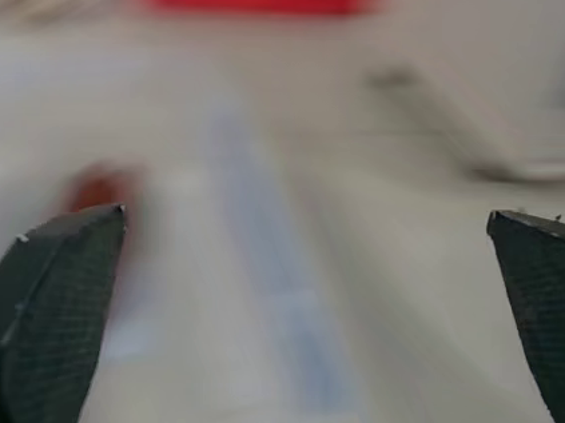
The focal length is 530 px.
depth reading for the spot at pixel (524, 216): 9 cm.
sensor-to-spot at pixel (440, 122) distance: 33 cm.
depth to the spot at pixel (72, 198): 24 cm.
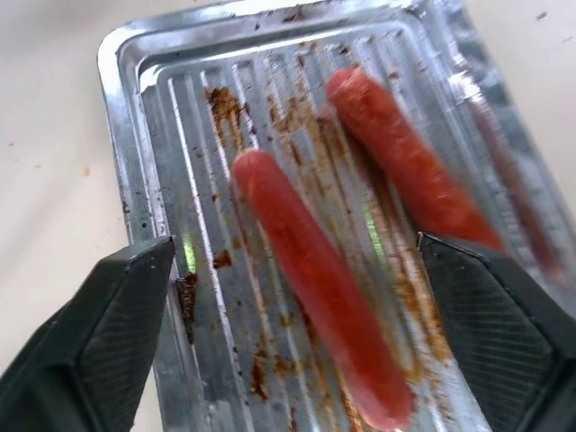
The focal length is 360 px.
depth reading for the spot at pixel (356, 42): 15 cm.
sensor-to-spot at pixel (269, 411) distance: 11 cm.
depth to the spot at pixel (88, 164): 14 cm.
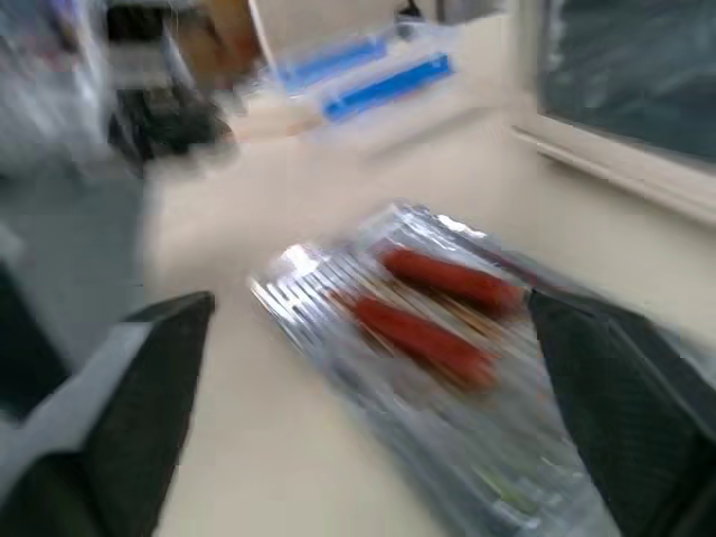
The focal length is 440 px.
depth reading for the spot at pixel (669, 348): 7 cm.
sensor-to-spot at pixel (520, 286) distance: 26 cm.
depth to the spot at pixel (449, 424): 21 cm.
